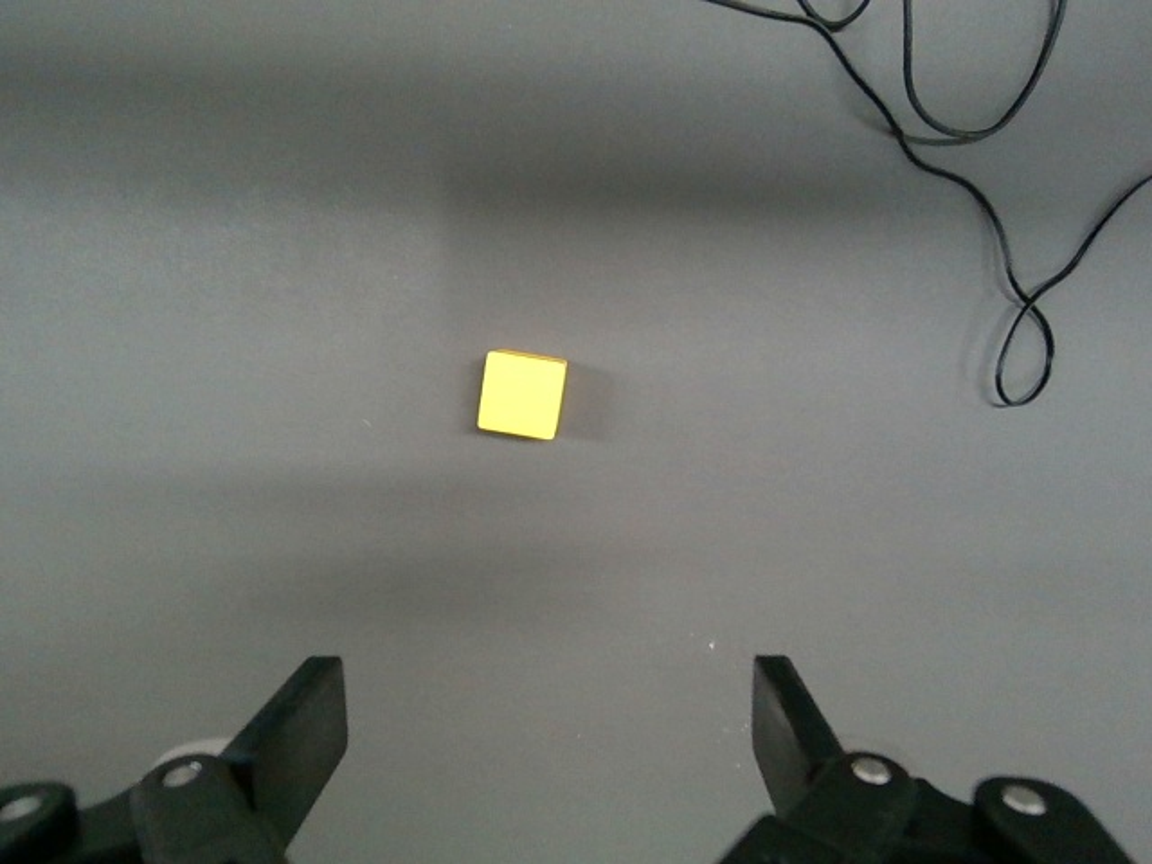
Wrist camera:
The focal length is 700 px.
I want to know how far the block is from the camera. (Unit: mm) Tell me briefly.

The distance from the camera to the block is 444 millimetres.

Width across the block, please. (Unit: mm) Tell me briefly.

The block has a width of 49 millimetres.

